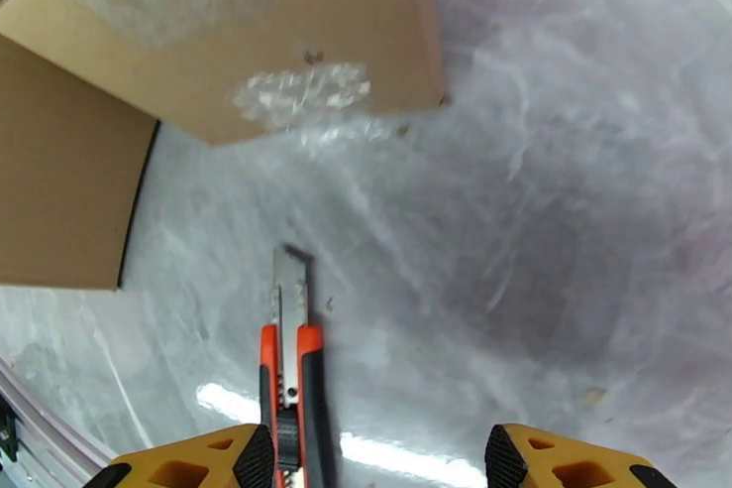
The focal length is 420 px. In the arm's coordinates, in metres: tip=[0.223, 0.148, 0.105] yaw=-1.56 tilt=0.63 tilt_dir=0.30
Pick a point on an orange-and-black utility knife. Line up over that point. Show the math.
Orange-and-black utility knife: pixel (294, 409)
Where the gripper would land: (425, 367)
Gap right in the picture ≈ -0.061 m
Gap up in the picture ≈ -0.021 m
Picture right, in the arm's axes = (cos(yaw), sin(yaw)) = (cos(-1.56), sin(-1.56)) = (0.011, -1.000)
Picture up, in the arm's axes = (-sin(yaw), cos(yaw)) = (1.000, 0.011)
Move = gap right * picture right + gap up * picture up = -0.061 * (0.011, -1.000) + (-0.021) * (1.000, 0.011) = (-0.022, 0.061) m
New position = tip + move = (0.223, 0.148) + (-0.022, 0.061) = (0.201, 0.209) m
Length of the move = sqrt((-0.022)^2 + 0.061^2) = 0.065 m
Lined up before the move (within 0.02 m)? 0.065 >= 0.02, so no
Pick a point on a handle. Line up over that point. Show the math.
Handle: pixel (316, 437)
Where the gripper would land: (425, 367)
Gap right in the picture ≈ -0.049 m
Gap up in the picture ≈ -0.034 m
Picture right, in the arm's axes = (cos(yaw), sin(yaw)) = (cos(-1.56), sin(-1.56)) = (0.011, -1.000)
Picture up, in the arm's axes = (-sin(yaw), cos(yaw)) = (1.000, 0.011)
Move = gap right * picture right + gap up * picture up = -0.049 * (0.011, -1.000) + (-0.034) * (1.000, 0.011) = (-0.035, 0.049) m
New position = tip + move = (0.223, 0.148) + (-0.035, 0.049) = (0.188, 0.197) m
Length of the move = sqrt((-0.035)^2 + 0.049^2) = 0.060 m
Lined up before the move (within 0.02 m)? 0.060 >= 0.02, so no
